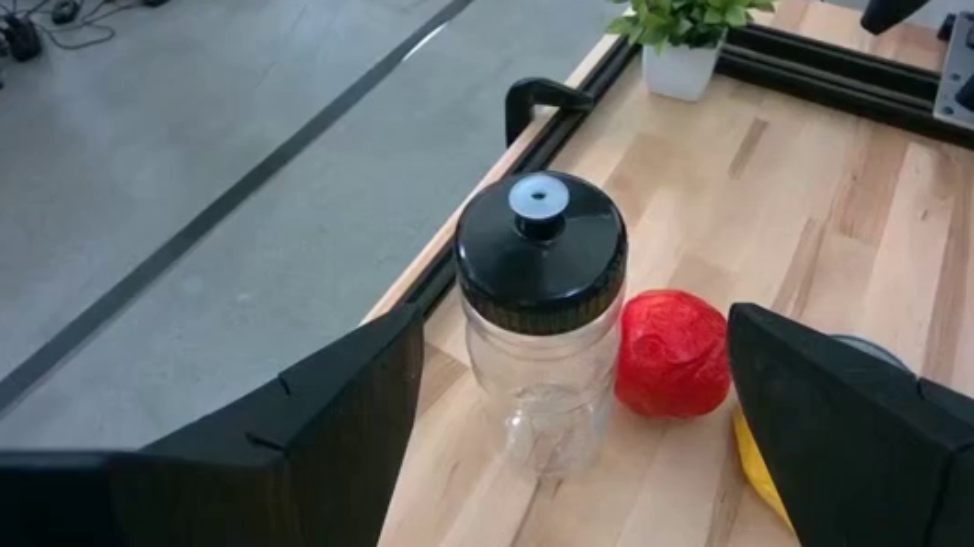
**Question:** If a portrait-mode effect kept the foreground crisp and blurred the background, which of the red round fruit at [673, 382] or the black-lidded jar would end up blurrier?
**Answer:** The red round fruit.

**Question:** Suppose the right side of the image were blacked out. Would the red round fruit at [673, 382] be hidden?
**Answer:** Yes.

